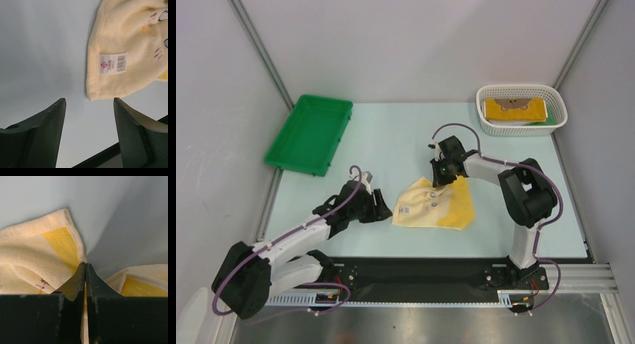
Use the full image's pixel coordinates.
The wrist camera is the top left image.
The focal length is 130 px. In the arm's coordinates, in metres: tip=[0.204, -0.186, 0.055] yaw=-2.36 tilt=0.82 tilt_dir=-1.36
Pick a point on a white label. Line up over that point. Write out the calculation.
White label: at (113, 63)
Spot straight below the gripper: (73, 91)
Offset right in the picture ≈ 0.059 m
Offset up in the picture ≈ 0.036 m
Picture right, in the arm's axes = (cos(yaw), sin(yaw)) = (cos(-2.36), sin(-2.36)) = (-0.710, -0.704)
Picture up, in the arm's axes = (-sin(yaw), cos(yaw)) = (0.704, -0.710)
Move = offset right × picture right + offset up × picture up = 0.059 × (-0.710, -0.704) + 0.036 × (0.704, -0.710) = (-0.017, -0.067) m
Target = tip + move = (0.204, -0.186) + (-0.017, -0.067) = (0.187, -0.253) m
Length of the move = √((-0.017)² + (-0.067)²) = 0.069 m
Already lined up (within 0.02 m)? 0.069 ≥ 0.02, so no
